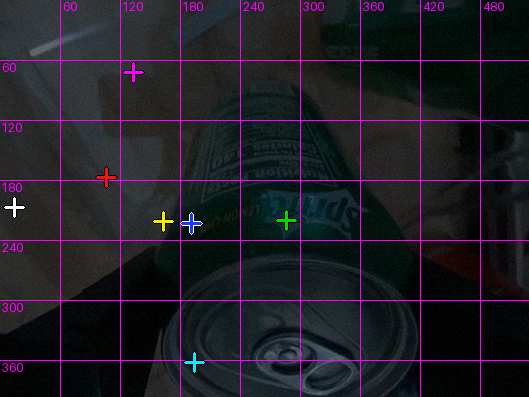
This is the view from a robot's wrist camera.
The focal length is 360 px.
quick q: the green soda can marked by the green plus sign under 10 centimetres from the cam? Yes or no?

yes

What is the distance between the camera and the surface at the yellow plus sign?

about 21.8 centimetres

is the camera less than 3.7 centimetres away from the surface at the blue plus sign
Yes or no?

no

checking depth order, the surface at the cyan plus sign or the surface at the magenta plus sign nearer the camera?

the surface at the cyan plus sign

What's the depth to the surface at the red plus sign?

about 20.0 centimetres

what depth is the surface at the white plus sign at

about 19.5 centimetres

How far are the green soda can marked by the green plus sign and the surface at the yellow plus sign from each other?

about 16.3 centimetres

